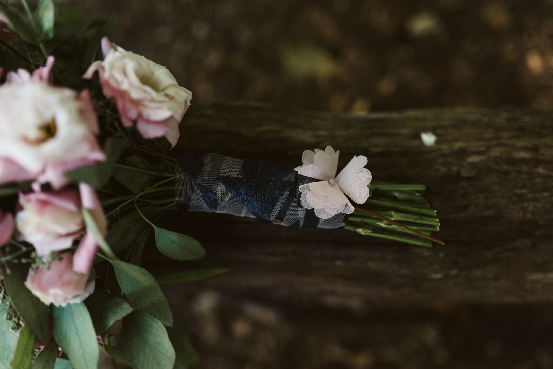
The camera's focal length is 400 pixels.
How far into the scene is the navy lace ribbon wrap, counting from the camera? Round it. Answer: Around 0.24 metres.
Measure the width of the navy lace ribbon wrap from the image. Round it. Answer: Best guess: 0.03 metres.
What does the white fabric flower at (331, 184) measure across? Round it. Answer: About 0.05 metres across.
Sanity check: how long is the navy lace ribbon wrap really? Round it. Answer: I'd guess 0.11 metres.
